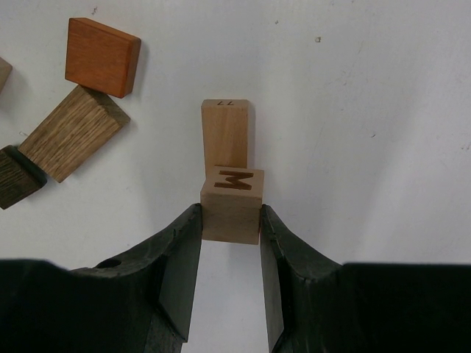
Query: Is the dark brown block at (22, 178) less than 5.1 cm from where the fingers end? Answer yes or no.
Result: No
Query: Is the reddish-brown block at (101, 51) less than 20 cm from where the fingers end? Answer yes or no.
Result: Yes
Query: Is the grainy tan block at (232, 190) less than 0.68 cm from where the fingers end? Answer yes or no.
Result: No
